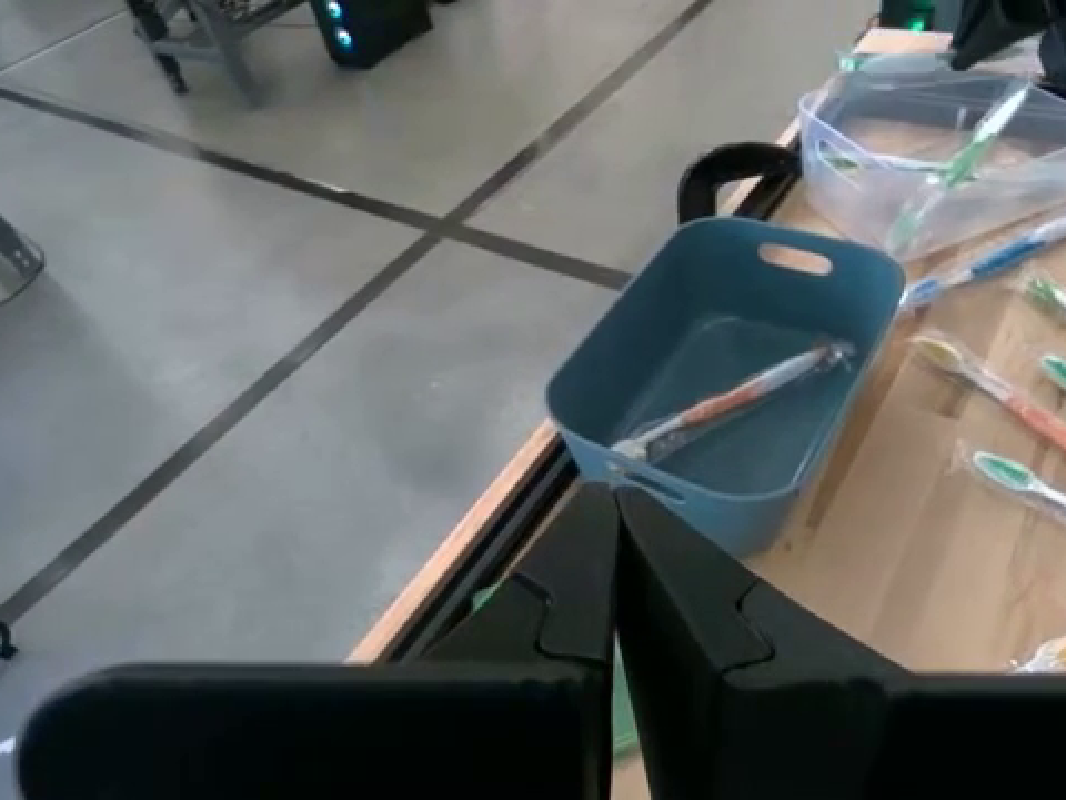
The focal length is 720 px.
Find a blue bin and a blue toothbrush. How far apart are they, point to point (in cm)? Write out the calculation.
Blue bin: pixel (718, 312), depth ~ 50.4 cm
Blue toothbrush: pixel (1056, 232), depth ~ 50.8 cm
Difference across the image ~ 25.0 cm
Depth difference = 50.8 - 50.4 = 0.4 cm
Straight-line distance = sqrt(difference across the image**2 + depth difference**2) = sqrt(25.0**2 + 0.4**2) = 25.0 cm
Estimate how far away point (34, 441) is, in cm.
186.1
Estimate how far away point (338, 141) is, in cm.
272.2
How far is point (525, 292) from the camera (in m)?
1.927
